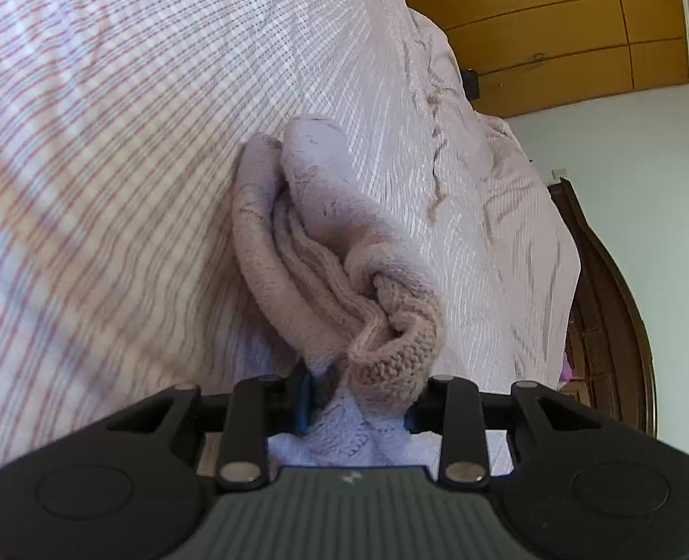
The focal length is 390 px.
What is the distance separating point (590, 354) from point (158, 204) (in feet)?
5.734

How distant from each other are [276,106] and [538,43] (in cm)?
320.3

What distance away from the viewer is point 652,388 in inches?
46.02

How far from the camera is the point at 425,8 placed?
2.280m

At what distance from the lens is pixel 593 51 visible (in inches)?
92.00

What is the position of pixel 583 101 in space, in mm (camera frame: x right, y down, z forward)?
(2167, -1622, 2742)

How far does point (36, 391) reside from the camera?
93 mm

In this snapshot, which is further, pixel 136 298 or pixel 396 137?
pixel 396 137

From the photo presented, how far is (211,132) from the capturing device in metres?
0.195

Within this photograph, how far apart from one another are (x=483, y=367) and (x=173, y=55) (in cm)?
71.8

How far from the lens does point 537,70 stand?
8.480 ft

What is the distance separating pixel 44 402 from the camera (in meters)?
0.094

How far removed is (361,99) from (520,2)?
282.3cm

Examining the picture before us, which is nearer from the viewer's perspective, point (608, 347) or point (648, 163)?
point (608, 347)

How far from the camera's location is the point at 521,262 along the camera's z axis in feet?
3.800

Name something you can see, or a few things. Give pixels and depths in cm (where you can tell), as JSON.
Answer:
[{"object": "striped bedsheet", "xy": [88, 156], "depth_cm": 12.4}, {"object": "dark wooden headboard", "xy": [611, 311], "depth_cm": 145.3}, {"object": "pink cable-knit garment", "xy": [316, 238]}]

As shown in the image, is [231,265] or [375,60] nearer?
[231,265]

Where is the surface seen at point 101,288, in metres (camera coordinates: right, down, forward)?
(-0.093, 0.003, 0.127)
